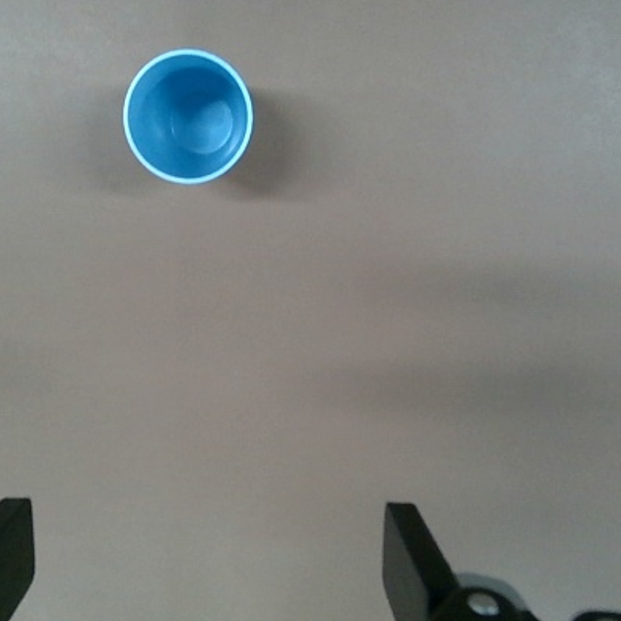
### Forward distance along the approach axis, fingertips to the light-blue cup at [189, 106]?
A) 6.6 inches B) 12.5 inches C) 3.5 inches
B

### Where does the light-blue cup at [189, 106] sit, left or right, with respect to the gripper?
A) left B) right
A

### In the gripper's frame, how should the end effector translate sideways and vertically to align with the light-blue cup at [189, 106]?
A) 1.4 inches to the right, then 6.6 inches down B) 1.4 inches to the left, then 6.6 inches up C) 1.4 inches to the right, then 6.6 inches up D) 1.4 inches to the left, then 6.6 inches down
B

